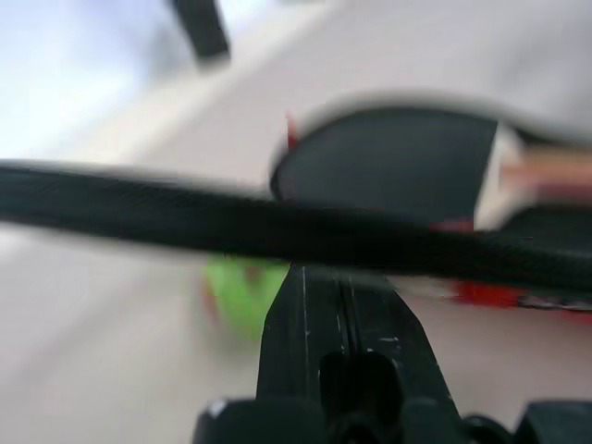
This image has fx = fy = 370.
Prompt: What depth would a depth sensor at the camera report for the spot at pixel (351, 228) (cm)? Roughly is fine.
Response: About 7 cm.

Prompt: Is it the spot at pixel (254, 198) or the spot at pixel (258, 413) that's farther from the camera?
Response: It would be the spot at pixel (254, 198).

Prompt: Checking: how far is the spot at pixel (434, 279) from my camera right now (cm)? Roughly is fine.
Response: 7 cm or so.

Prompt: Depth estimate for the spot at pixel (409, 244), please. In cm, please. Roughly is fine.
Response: It's 7 cm away.

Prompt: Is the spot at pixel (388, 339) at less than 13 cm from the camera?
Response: yes

